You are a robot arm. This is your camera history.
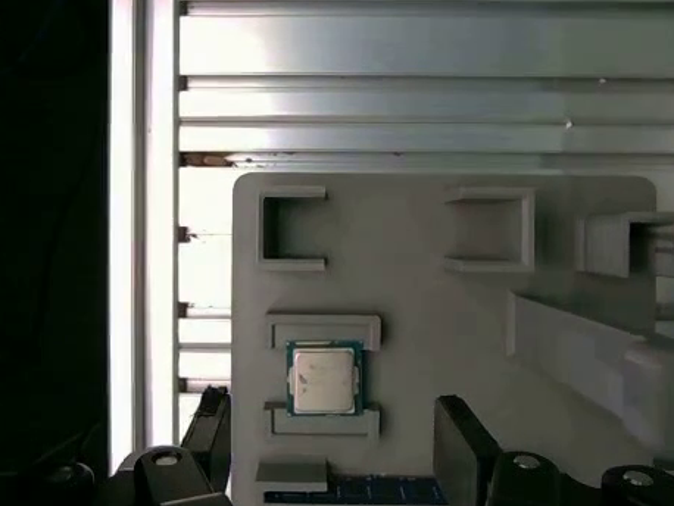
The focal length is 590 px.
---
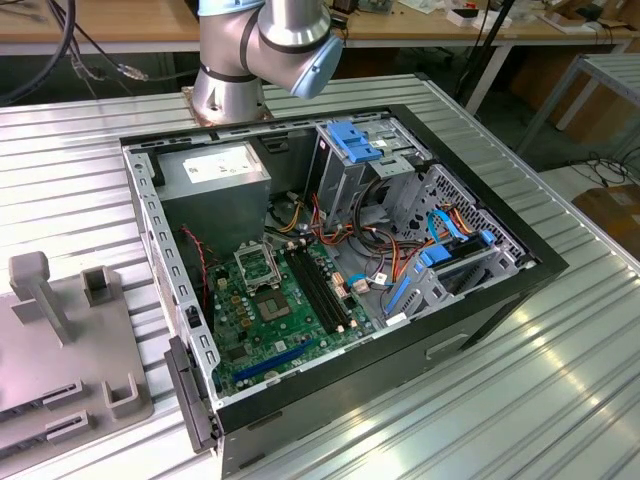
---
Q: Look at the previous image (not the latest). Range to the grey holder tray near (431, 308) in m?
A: 0.302 m.
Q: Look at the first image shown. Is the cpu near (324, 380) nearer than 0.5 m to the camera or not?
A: Yes.
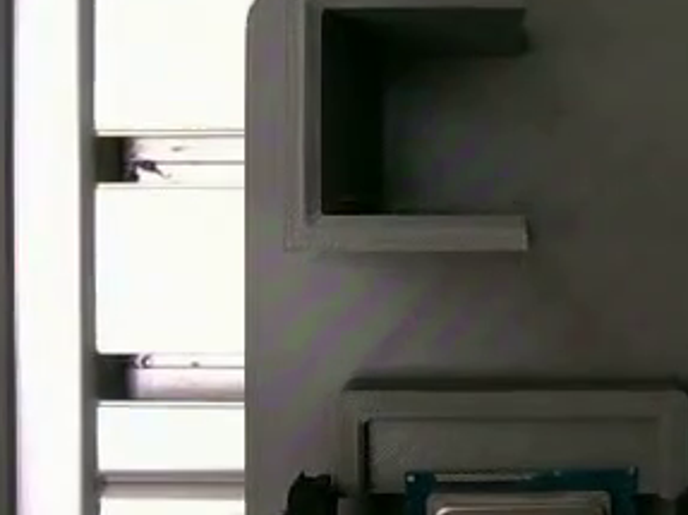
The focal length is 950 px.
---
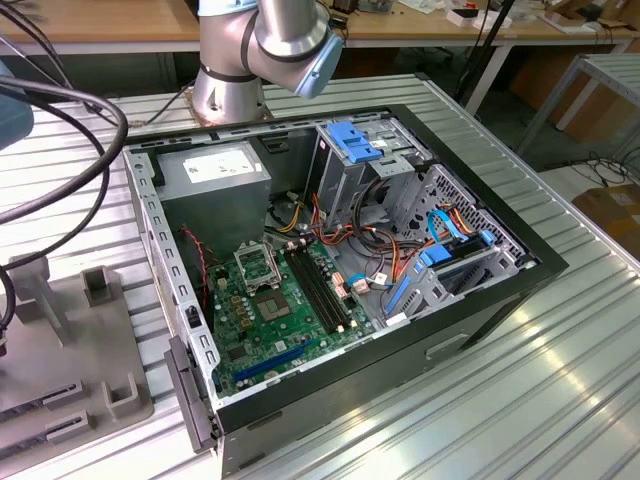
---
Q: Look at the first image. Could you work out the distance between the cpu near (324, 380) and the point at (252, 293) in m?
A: 0.057 m.
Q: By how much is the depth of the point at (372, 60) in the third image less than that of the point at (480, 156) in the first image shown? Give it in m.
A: 0.147 m.
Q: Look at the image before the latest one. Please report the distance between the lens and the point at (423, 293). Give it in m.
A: 0.166 m.
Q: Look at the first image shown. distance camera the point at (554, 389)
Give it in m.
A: 0.307 m.
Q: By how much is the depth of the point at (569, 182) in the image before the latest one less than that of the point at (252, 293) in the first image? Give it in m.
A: 0.139 m.
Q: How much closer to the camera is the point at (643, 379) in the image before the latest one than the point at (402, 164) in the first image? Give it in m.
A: 0.146 m.
